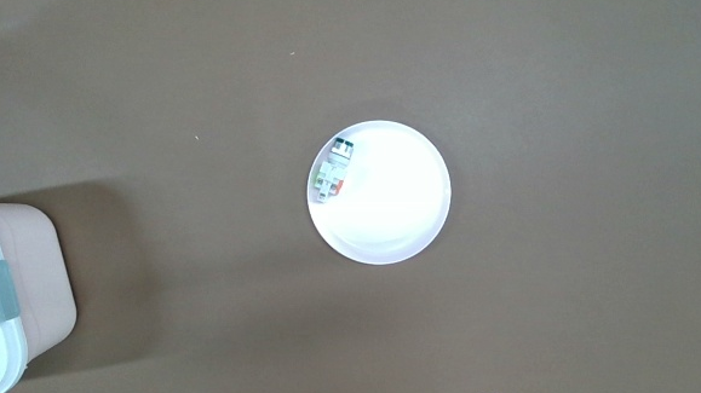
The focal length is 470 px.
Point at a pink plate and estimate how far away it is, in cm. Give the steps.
Location: (396, 211)
Endpoints: (306, 193), (450, 193)
Apparent span = 450 - 306 = 144 px
Real span ~ 18.5 cm
Distance = focal length * real span / apparent span = 470 * 18.5 / 144 = 60.4 cm
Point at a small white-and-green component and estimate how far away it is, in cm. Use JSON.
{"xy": [334, 168], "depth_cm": 58.3}
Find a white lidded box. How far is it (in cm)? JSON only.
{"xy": [15, 293], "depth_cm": 50.4}
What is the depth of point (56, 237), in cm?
63.9
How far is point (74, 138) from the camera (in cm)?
62.5
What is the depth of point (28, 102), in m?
0.621
